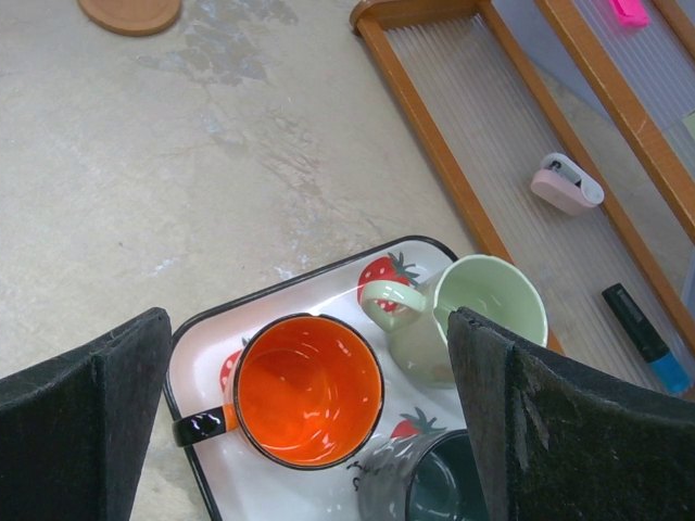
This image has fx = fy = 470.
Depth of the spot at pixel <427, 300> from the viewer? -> 32.0 centimetres
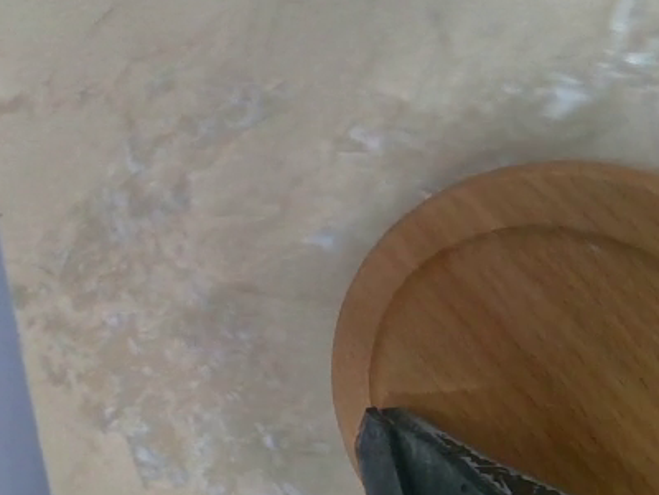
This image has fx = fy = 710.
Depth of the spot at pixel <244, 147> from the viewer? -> 17.2 centimetres
